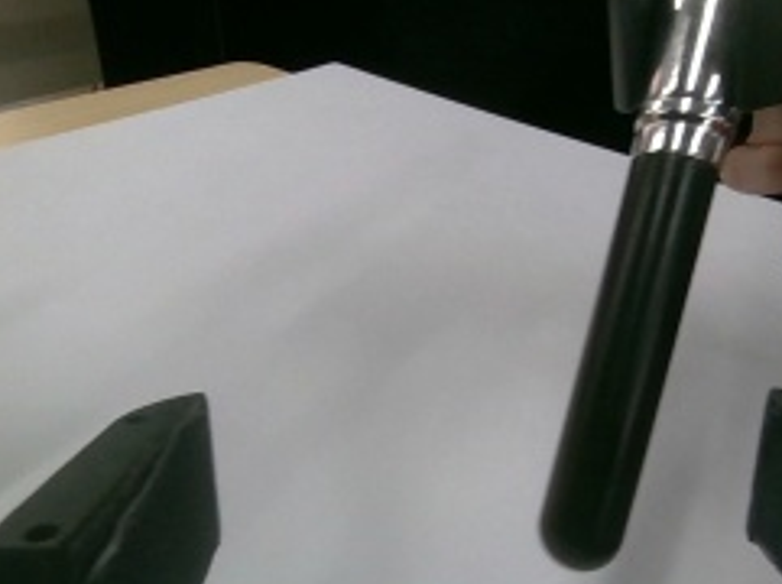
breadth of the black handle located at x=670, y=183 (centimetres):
1.5
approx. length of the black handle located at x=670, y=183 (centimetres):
7.7
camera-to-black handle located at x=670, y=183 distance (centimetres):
12.5
